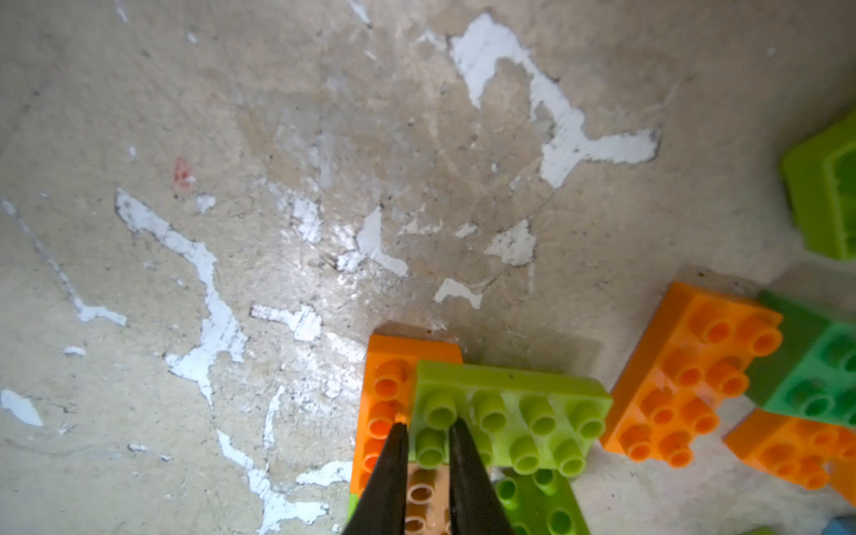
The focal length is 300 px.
Determine the axial distance between the fingertips and the loose orange brick @ [690, 376]. Answer: 1.1 cm
Would you say the brown brick @ [419, 495] is less than 4 cm from the gripper's fingertips? (yes/no) Answer: yes
In this wrist-cam shot, is the loose orange brick @ [690, 376] on the left or the right side of the fingers? Answer: right
Vertically, in the gripper's view, how far is the loose orange brick @ [690, 376] from the jaws' center line? Answer: up by 1.4 cm
